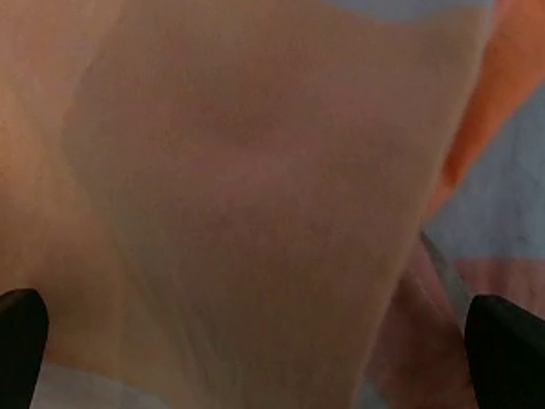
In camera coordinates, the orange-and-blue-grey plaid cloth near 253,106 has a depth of 15.1 cm.
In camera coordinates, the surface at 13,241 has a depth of 15.6 cm.
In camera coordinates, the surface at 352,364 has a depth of 15.3 cm.
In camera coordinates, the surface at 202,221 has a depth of 15.0 cm.
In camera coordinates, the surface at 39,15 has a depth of 15.1 cm.
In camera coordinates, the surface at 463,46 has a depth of 14.6 cm.
